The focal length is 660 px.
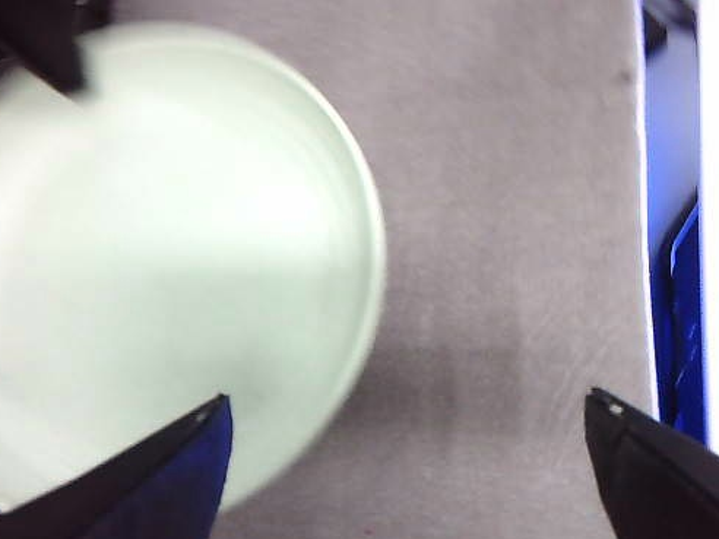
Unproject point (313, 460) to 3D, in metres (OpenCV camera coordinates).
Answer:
(-0.025, 0.106, 0.370)

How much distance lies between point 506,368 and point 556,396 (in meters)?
0.03

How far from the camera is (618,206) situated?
329mm

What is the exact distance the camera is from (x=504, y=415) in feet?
1.09

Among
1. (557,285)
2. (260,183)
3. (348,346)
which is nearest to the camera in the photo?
(348,346)

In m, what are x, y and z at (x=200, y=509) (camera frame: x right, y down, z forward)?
(-0.027, 0.041, 0.115)

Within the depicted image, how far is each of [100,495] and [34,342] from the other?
8.08 inches

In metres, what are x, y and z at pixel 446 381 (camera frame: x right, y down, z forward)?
(0.046, 0.060, 0.348)

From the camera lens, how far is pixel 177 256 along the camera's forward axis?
0.28m

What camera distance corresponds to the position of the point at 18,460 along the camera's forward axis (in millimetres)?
254

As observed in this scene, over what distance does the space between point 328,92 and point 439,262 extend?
5.15 inches

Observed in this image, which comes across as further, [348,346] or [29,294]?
[29,294]

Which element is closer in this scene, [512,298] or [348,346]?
[348,346]

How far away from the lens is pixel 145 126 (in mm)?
278

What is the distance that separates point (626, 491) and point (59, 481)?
215mm

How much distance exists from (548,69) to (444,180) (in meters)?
0.08

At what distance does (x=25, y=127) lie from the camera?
27.7cm

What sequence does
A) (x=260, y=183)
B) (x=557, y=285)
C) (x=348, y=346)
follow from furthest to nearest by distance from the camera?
(x=557, y=285) > (x=260, y=183) > (x=348, y=346)

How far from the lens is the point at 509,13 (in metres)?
0.37

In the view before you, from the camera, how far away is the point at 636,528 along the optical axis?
0.346ft

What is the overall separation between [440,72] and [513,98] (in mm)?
48

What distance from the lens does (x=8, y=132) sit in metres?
0.28

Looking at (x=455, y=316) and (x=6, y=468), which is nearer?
(x=6, y=468)
